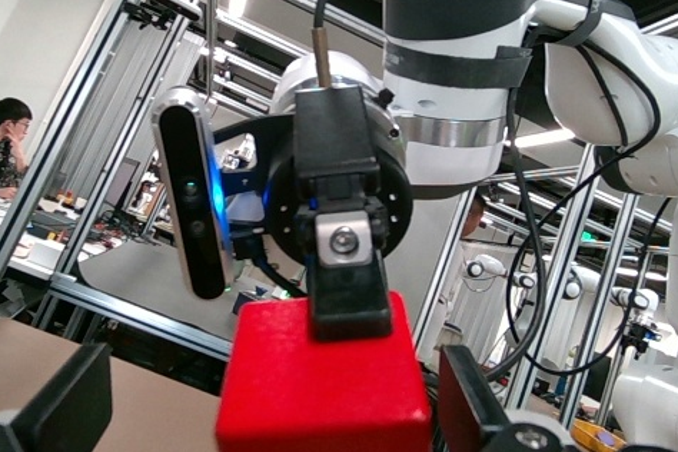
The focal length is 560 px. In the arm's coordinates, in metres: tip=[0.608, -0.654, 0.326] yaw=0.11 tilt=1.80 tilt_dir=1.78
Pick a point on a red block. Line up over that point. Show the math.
Red block: at (312, 412)
Where the gripper would land: (277, 355)
Offset right in the picture ≈ 0.013 m
Offset up in the picture ≈ -0.022 m
Picture right, in the arm's axes = (cos(yaw), sin(yaw)) = (cos(0.11), sin(0.11)) = (0.994, 0.110)
Picture up, in the arm's axes = (-sin(yaw), cos(yaw)) = (-0.110, 0.994)
Move = offset right × picture right + offset up × picture up = 0.013 × (0.994, 0.110) + (-0.022) × (-0.110, 0.994) = (0.015, -0.020) m
New position = tip + move = (0.608, -0.654) + (0.015, -0.020) = (0.623, -0.674) m
Length of the move = √(0.015² + (-0.020)²) = 0.025 m
Lined up already (within 0.02 m)? 0.025 ≥ 0.02, so no
